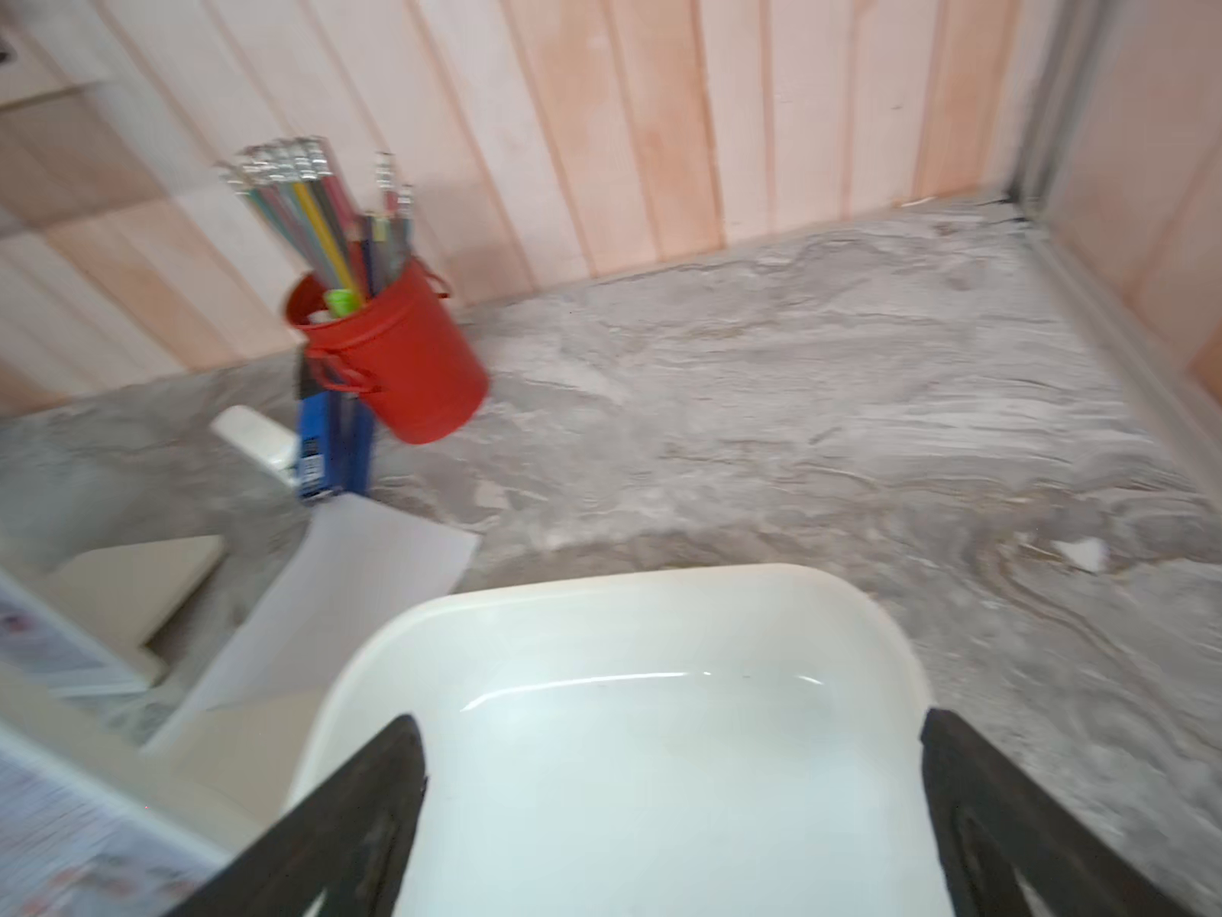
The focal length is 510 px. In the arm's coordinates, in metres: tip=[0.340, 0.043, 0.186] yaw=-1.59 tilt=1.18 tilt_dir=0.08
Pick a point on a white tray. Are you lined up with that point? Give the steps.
White tray: pixel (648, 604)
Going straight down, the gripper lands at: (764, 845)
Error right in the image ~ -0.041 m
Error up in the image ~ 0.079 m
Image right, in the arm's axes = (cos(yaw), sin(yaw)) = (cos(-1.59), sin(-1.59)) = (-0.019, -1.000)
Image up, in the arm's axes = (-sin(yaw), cos(yaw)) = (1.000, -0.019)
Move = error right * image right + error up * image up = -0.041 * (-0.019, -1.000) + 0.079 * (1.000, -0.019) = (0.080, 0.039) m
Goal = tip + move = (0.340, 0.043) + (0.080, 0.039) = (0.420, 0.082) m
Length of the move = sqrt(0.080**2 + 0.039**2) = 0.089 m
Lined up (within 0.02 m)? 0.089 >= 0.02, so no
